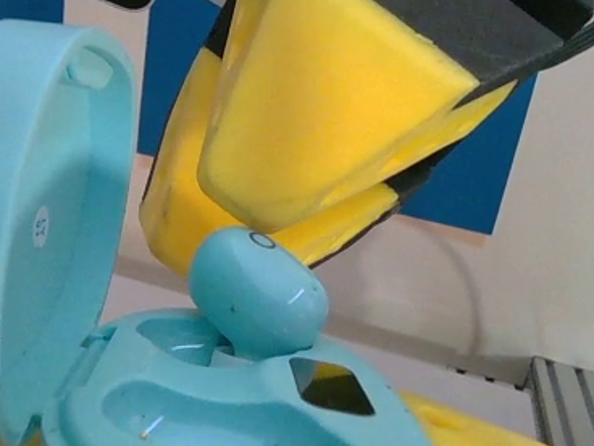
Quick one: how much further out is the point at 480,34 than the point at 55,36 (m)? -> 0.042 metres more distance.
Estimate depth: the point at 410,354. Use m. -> It's about 0.761 metres away.
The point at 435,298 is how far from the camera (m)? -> Estimated at 0.734 metres.
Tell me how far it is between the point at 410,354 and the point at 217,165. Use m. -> ~0.700 metres
